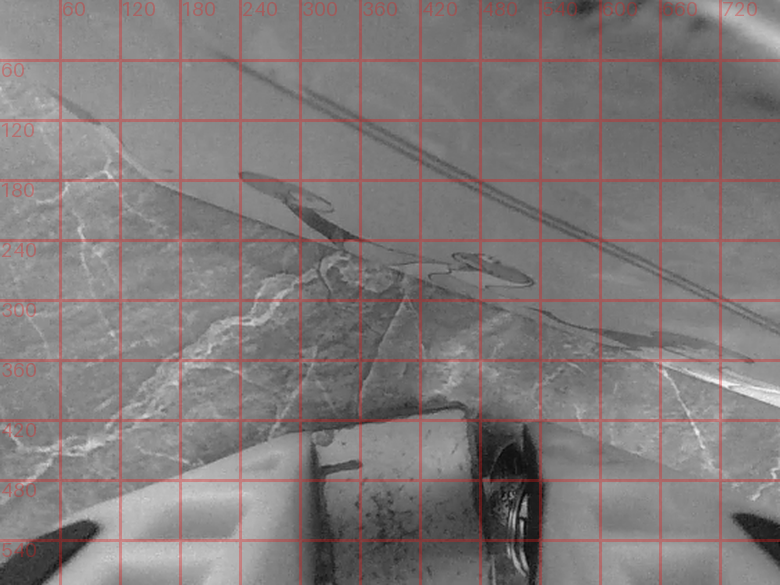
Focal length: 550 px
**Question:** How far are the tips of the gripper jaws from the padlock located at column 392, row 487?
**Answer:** 0.012 metres

